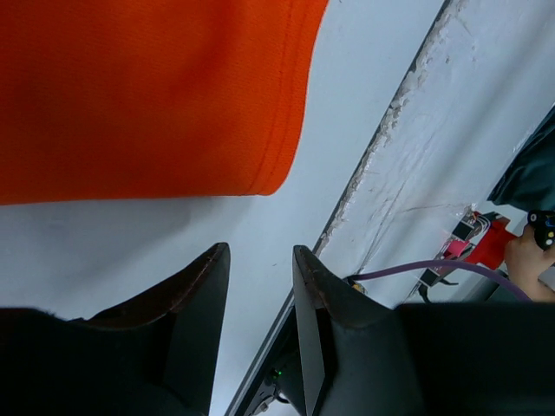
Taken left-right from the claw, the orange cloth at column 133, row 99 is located 1.4 in to the left.
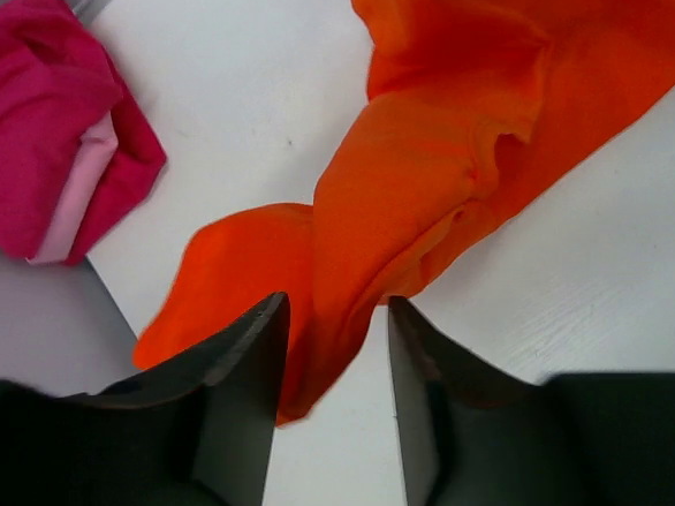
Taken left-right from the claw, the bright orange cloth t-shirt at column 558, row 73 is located 6.4 in to the right.
